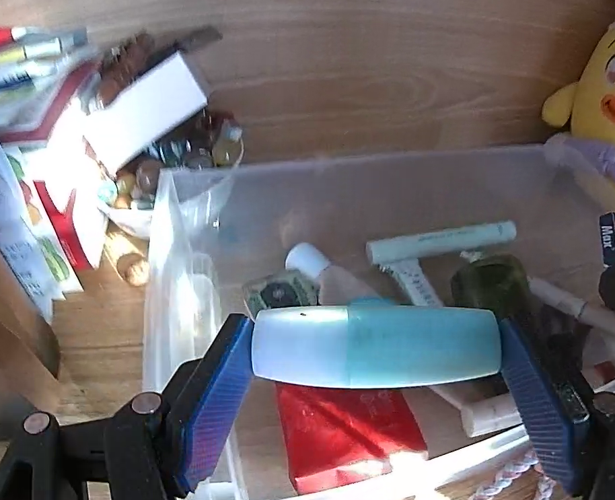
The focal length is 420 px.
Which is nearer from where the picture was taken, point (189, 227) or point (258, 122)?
point (189, 227)

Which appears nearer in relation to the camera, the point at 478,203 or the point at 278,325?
the point at 278,325

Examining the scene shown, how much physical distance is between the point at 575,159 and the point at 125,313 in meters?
0.304

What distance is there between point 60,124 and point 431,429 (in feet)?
0.806

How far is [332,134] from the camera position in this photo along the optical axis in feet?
1.071

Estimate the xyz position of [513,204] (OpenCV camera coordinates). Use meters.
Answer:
(0.141, -0.030, 0.258)

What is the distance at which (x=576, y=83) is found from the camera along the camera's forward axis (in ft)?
1.009

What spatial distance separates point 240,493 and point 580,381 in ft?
0.480

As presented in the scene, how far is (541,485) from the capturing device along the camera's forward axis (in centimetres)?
15.2

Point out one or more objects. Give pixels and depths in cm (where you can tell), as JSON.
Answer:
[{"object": "red packet", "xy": [346, 424], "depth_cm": 15.9}, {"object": "clear plastic bin", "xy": [165, 250]}, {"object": "mint tube", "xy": [439, 236], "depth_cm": 25.3}]

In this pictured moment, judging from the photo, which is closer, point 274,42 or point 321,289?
point 321,289

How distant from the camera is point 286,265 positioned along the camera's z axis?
9.42 inches

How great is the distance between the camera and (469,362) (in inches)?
4.18

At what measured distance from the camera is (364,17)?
0.261m

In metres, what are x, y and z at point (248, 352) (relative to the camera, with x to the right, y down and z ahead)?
(-0.017, 0.029, 0.115)

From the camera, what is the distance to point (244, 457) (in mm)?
176

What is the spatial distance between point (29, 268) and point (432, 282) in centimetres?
24.7

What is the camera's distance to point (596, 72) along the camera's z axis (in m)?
0.259
